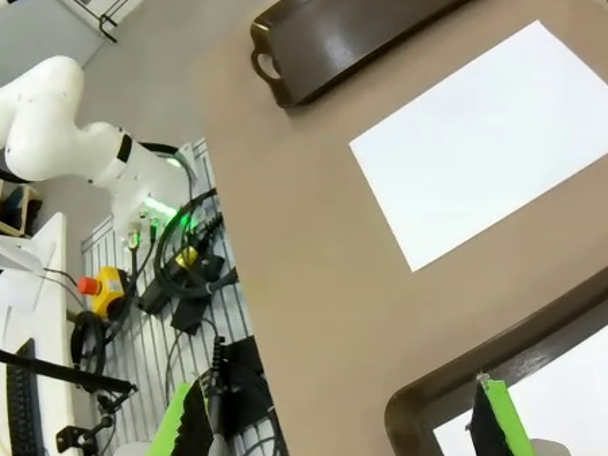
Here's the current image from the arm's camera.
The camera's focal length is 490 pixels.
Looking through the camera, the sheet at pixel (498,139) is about 50.8 centimeters away.
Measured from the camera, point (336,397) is 48.6 centimeters away.
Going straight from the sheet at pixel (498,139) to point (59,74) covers 73.1 centimeters.
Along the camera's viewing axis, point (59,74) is 77.4 centimeters out.
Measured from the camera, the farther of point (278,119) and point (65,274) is point (65,274).
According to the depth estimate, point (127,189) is 90.3 centimeters from the camera.
